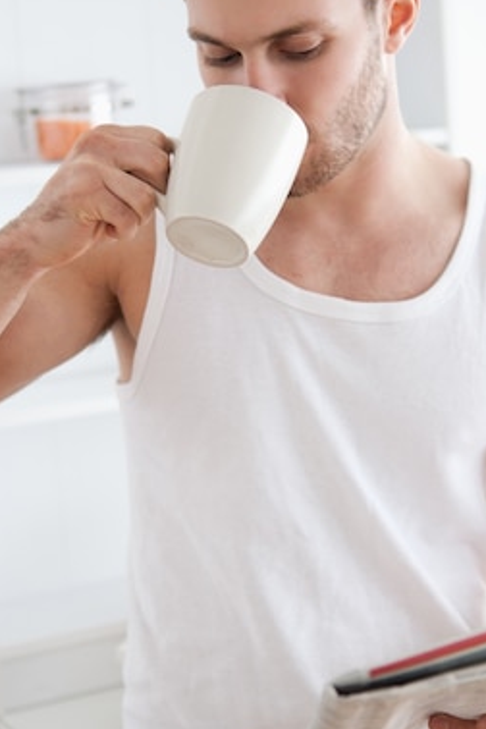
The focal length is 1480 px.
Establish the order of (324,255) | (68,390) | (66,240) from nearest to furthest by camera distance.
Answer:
(66,240)
(324,255)
(68,390)

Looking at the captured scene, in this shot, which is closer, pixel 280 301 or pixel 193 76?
pixel 280 301

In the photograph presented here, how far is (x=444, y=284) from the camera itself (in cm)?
129

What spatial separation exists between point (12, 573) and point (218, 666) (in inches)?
41.6

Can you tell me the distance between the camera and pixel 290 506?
48.7 inches

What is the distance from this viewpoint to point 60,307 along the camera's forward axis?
1277 mm

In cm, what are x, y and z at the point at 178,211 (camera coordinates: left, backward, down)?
(4, -99, -10)

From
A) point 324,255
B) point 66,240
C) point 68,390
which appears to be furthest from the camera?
point 68,390

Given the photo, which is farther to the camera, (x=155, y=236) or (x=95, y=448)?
(x=95, y=448)

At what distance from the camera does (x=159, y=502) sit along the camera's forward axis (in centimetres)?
126

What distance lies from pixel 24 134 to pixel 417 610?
1099mm

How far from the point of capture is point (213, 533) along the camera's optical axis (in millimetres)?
1234

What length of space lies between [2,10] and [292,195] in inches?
42.8

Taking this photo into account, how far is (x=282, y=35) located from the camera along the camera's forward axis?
1.13m

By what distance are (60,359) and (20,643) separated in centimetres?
85

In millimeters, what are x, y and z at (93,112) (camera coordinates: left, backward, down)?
(207, -2041, -348)

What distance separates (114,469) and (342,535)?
107cm

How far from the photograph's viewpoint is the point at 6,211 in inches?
85.5

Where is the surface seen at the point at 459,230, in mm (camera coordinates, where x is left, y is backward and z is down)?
(-196, -1338, -121)

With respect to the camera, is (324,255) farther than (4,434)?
No

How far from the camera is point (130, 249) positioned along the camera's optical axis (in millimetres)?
1284

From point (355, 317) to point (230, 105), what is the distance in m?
0.32

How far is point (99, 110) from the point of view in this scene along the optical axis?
6.71ft
